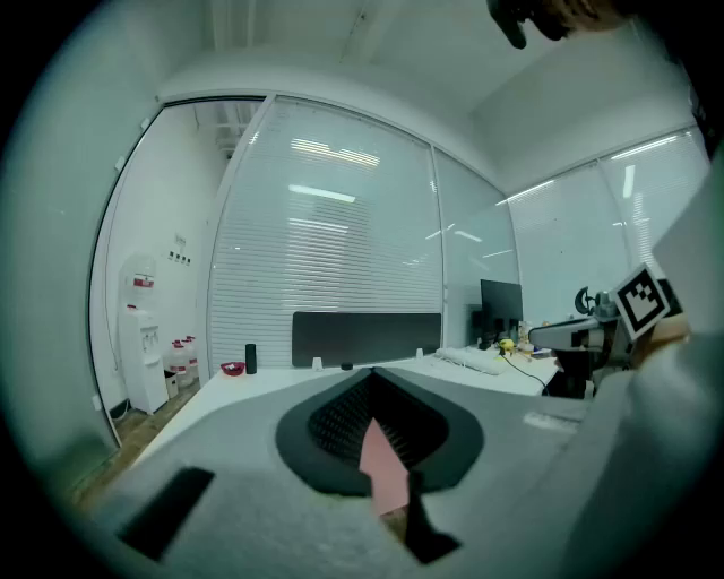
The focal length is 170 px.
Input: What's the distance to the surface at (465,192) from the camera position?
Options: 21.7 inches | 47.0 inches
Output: 47.0 inches
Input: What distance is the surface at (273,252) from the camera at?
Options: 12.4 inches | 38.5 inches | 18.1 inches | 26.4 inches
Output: 26.4 inches
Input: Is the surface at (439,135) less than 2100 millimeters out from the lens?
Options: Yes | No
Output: Yes
